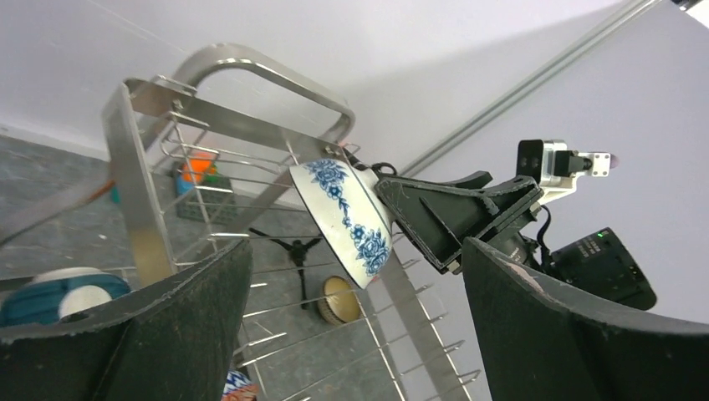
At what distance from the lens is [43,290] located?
0.338 meters

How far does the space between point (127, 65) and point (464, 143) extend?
0.757 m

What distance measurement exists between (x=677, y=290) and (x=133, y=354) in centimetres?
86.5

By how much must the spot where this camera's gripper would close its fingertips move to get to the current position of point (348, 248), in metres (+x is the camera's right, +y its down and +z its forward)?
(-0.006, 0.014, 0.104)

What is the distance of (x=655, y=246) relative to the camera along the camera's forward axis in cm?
68.4

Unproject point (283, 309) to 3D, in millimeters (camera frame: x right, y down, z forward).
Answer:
(-155, 217, 723)

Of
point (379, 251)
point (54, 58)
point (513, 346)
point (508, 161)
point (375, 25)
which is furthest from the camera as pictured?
point (508, 161)

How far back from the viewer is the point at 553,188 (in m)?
0.309

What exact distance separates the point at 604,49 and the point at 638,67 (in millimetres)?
82

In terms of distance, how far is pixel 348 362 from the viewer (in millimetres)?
775

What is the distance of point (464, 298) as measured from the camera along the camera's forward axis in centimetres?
87.0

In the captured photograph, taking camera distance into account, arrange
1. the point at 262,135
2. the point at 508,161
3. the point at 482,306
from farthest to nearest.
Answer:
the point at 508,161 > the point at 262,135 > the point at 482,306

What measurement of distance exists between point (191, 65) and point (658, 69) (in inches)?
35.35

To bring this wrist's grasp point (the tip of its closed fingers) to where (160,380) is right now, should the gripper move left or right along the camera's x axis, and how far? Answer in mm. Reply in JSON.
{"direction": "left", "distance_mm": 43}

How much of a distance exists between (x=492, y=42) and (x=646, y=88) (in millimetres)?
339

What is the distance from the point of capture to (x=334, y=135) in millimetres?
426

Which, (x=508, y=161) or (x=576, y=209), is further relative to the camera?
(x=508, y=161)

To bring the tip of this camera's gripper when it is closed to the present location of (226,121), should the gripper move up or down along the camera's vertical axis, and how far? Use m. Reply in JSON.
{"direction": "up", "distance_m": 0.088}

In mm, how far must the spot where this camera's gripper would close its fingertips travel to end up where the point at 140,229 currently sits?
125

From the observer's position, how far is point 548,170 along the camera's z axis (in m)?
0.310

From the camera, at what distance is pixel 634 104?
752 mm

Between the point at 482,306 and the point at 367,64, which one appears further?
the point at 367,64

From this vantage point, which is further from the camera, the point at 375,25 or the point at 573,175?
the point at 375,25

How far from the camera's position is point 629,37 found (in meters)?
0.780

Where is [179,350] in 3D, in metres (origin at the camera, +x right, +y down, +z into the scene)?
(-0.045, 0.037, 0.088)

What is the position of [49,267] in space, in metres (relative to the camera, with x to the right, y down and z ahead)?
(-0.401, 0.086, 0.461)

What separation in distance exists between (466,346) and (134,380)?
0.882m
